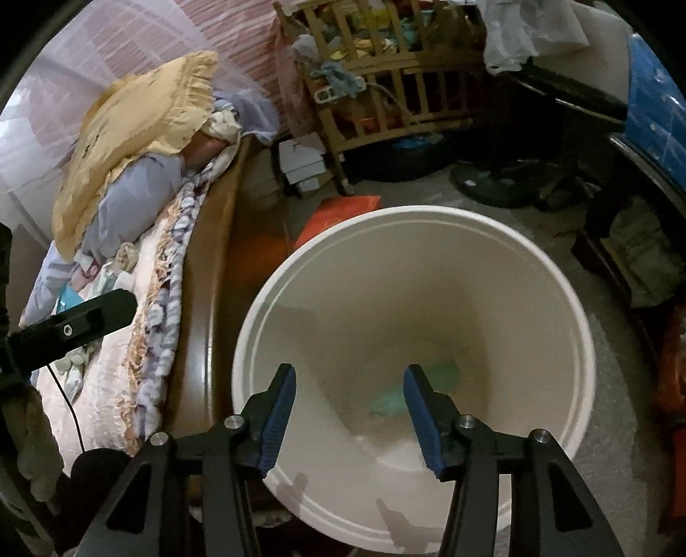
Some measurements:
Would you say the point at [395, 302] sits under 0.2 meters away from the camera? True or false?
False.
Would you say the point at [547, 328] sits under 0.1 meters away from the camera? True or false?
False.
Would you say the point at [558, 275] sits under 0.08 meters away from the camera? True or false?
False.
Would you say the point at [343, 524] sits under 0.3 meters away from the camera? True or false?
True.
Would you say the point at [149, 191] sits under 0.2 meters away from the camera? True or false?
False.
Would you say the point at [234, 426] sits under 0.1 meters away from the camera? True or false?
True.
